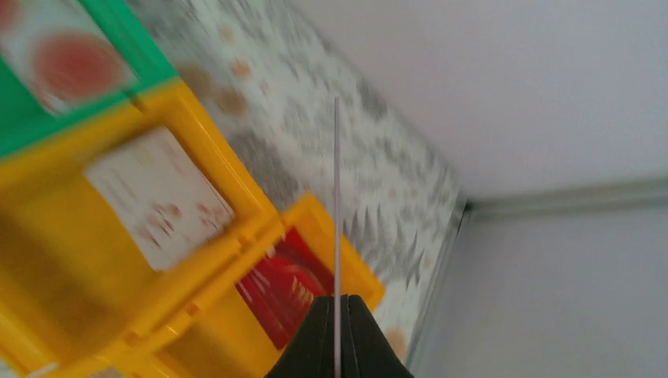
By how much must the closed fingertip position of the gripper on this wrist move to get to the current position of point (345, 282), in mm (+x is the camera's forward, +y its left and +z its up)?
(214, -7, -48)

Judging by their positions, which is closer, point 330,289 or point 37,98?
point 37,98

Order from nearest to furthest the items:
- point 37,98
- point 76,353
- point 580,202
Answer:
point 76,353, point 37,98, point 580,202

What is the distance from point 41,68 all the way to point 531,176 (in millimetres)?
520

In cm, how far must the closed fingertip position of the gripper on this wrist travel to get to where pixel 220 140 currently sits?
18.7

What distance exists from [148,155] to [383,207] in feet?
0.89

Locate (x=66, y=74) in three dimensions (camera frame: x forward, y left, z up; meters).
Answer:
(0.228, 0.183, 0.080)

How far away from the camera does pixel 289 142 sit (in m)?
0.37

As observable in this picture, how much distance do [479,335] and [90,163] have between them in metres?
0.46

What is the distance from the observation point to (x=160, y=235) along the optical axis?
0.25 m

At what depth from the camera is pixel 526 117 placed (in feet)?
1.26

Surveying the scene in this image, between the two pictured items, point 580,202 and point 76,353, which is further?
point 580,202

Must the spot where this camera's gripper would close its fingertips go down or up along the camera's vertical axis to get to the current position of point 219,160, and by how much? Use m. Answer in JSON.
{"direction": "up", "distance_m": 0.058}

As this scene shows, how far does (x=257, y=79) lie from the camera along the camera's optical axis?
355mm

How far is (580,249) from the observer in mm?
405

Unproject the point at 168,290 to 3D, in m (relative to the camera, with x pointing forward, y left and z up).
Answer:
(0.214, 0.106, -0.063)

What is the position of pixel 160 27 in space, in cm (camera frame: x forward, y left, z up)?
(30.7, 16.0, 15.1)

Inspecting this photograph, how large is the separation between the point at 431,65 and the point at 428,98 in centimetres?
4.9

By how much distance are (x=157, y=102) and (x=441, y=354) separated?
0.45 m

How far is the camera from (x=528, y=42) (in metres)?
0.32

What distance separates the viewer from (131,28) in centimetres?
22.4

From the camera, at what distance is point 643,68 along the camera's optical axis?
291mm

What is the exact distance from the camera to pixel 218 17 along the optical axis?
34.0cm

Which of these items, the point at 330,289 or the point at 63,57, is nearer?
the point at 63,57

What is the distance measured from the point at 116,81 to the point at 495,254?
1.617ft

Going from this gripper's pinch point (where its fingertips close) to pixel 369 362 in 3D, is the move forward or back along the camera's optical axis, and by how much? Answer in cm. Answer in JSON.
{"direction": "back", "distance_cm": 3.7}

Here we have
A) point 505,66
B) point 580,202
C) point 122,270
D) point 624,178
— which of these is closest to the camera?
point 122,270
